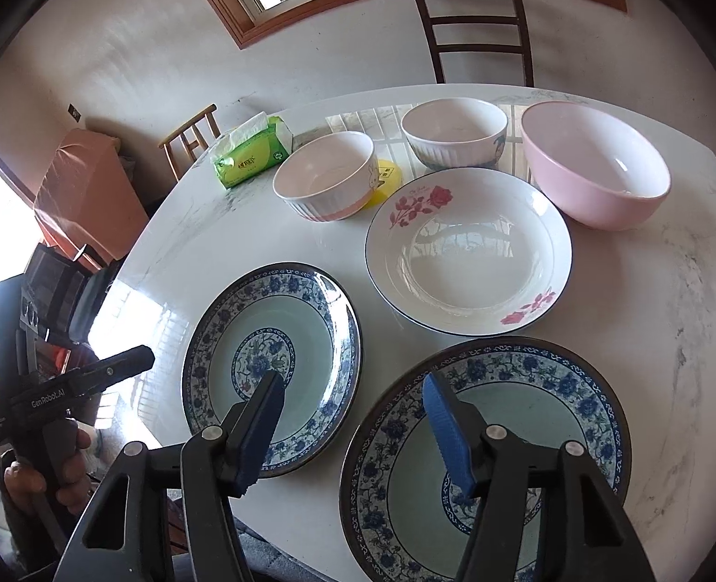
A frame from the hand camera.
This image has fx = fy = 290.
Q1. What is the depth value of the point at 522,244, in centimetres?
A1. 22.3 centimetres.

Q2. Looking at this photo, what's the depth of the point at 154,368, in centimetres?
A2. 30.7 centimetres.

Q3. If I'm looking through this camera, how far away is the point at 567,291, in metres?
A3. 0.189 metres.

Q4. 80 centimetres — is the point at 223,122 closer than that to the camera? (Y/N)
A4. N.

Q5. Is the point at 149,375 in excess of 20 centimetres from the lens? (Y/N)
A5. Y.

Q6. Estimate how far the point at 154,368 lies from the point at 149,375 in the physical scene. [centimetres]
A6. 1.5 centimetres.

